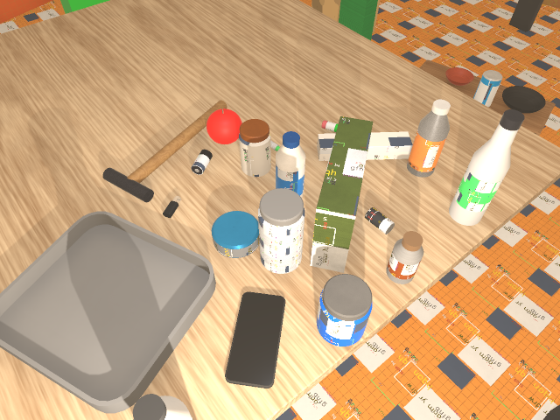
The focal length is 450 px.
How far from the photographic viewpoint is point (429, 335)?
5.205 feet

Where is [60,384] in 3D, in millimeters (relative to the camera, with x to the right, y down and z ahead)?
(-301, 240, 616)

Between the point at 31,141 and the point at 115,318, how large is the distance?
506 mm

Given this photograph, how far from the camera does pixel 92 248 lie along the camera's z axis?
2.595 ft

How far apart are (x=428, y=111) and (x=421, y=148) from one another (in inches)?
9.12

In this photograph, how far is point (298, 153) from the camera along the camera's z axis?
2.568 ft

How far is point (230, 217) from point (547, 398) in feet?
4.265

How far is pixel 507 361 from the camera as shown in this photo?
152.7 centimetres

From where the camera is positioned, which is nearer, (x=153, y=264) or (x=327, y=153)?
(x=153, y=264)

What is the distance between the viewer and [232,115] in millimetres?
931

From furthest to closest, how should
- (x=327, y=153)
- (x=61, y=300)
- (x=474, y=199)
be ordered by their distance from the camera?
(x=327, y=153)
(x=474, y=199)
(x=61, y=300)

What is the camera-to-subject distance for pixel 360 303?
62.1cm

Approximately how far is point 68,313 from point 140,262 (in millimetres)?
136

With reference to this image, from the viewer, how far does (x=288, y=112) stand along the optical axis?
3.432 ft

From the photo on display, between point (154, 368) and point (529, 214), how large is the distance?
6.004 feet

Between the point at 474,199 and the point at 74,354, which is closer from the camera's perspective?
the point at 74,354

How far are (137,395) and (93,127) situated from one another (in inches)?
24.77

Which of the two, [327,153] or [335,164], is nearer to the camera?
[335,164]

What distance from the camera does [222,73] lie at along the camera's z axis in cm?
114.6

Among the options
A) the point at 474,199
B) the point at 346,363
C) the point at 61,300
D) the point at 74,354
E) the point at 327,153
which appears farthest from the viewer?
the point at 346,363

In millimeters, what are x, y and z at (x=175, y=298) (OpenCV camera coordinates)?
(-170, 144, 729)

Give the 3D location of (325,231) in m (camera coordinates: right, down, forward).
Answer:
(0.070, 0.033, 0.691)

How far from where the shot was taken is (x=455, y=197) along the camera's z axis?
2.699ft
